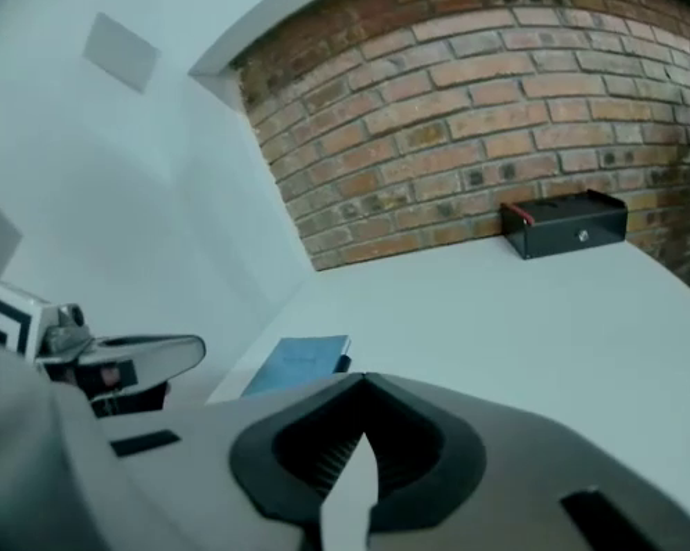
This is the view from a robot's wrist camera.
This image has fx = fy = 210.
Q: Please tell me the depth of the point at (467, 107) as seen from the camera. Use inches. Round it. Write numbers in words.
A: Thirteen inches
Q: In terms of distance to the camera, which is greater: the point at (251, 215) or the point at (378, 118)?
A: The point at (251, 215)
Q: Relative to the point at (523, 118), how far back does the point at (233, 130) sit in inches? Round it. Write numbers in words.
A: Seven inches
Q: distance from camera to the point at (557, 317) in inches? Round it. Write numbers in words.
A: Seven inches
